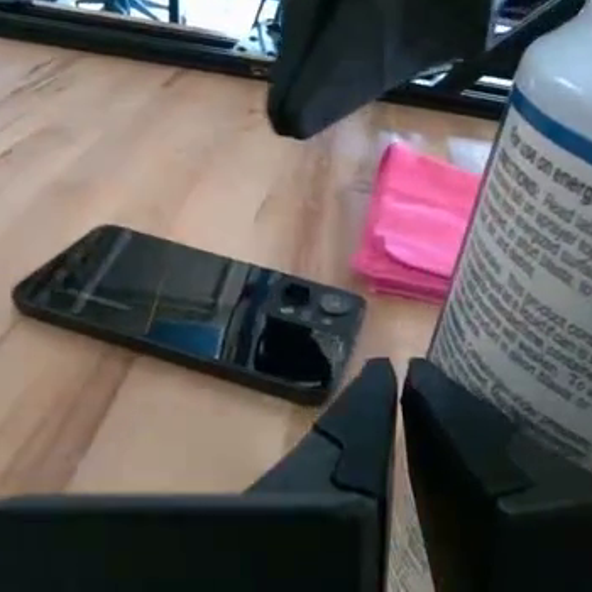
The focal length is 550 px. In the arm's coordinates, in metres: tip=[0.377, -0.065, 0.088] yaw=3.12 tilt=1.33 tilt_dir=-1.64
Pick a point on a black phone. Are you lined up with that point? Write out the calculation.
Black phone: at (188, 308)
Where the gripper would land if lowered straight down: (402, 388)
Offset right in the image: about -0.073 m
Offset up in the image: about 0.125 m
Image right, in the arm's axes = (cos(yaw), sin(yaw)) = (cos(3.12), sin(3.12)) = (-1.000, 0.022)
Image up, in the arm's axes = (-sin(yaw), cos(yaw)) = (-0.022, -1.000)
Move = offset right * image right + offset up * image up = -0.073 * (-1.000, 0.022) + 0.125 * (-0.022, -1.000) = (0.070, -0.127) m
Goal = tip + move = (0.377, -0.065) + (0.070, -0.127) = (0.447, -0.192) m
Distance to move = sqrt(0.070^2 + (-0.127)^2) = 0.145 m
Lined up (within 0.02 m)? 0.145 >= 0.02, so no
